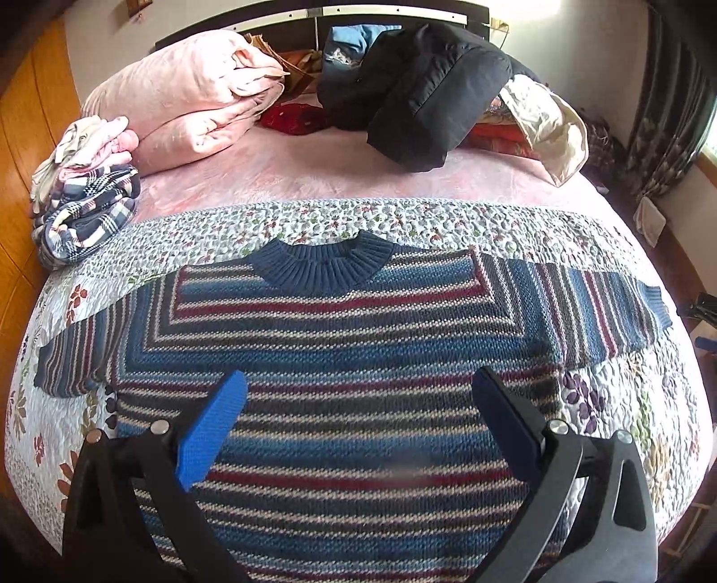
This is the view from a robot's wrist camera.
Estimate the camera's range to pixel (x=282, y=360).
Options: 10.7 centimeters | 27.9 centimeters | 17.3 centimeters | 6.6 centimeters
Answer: 27.9 centimeters
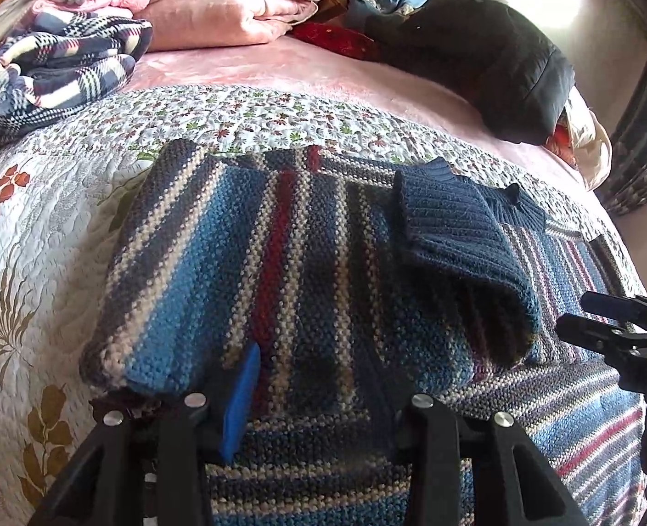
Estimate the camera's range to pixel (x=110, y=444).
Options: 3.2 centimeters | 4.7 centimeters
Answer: 4.7 centimeters
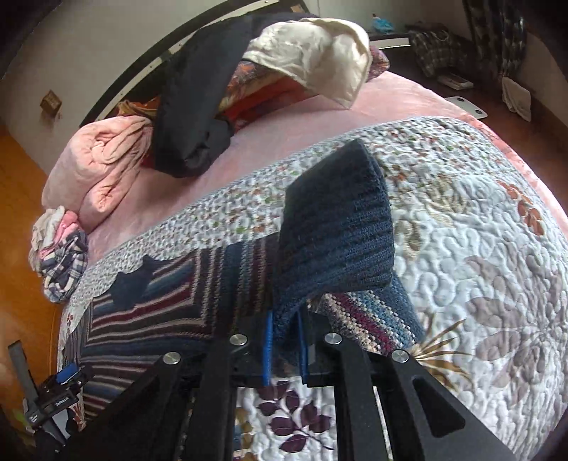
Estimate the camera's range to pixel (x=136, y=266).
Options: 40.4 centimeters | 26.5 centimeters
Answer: 40.4 centimeters
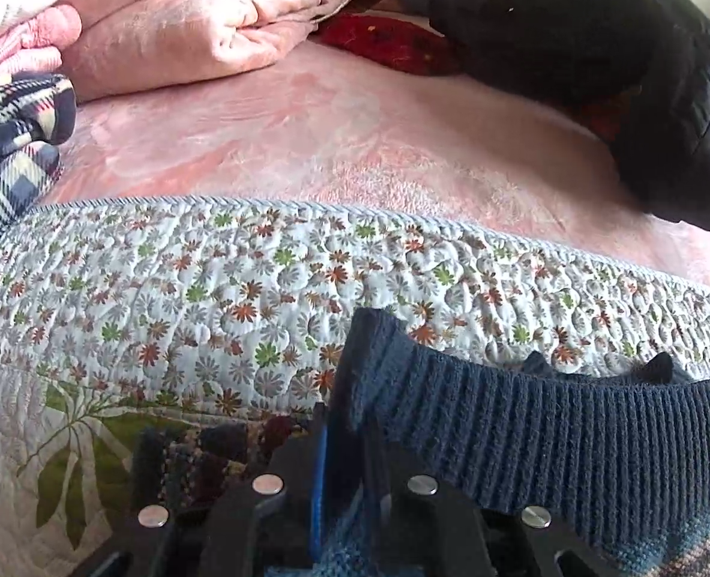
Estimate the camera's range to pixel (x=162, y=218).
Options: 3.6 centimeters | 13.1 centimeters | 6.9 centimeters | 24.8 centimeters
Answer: 24.8 centimeters
